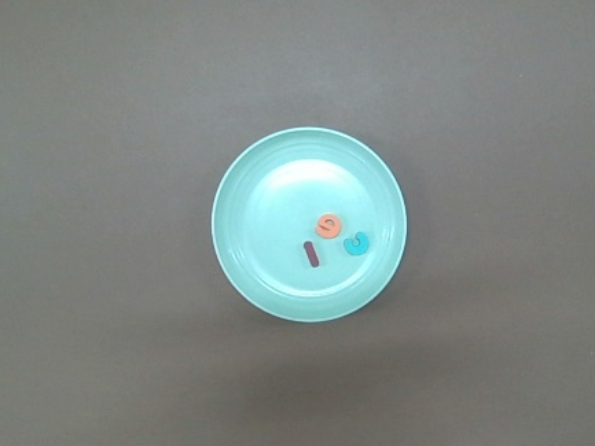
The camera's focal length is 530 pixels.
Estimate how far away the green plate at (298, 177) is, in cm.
53.5
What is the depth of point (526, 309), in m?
0.581
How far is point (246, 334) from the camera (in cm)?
58.0
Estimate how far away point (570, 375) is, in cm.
59.3
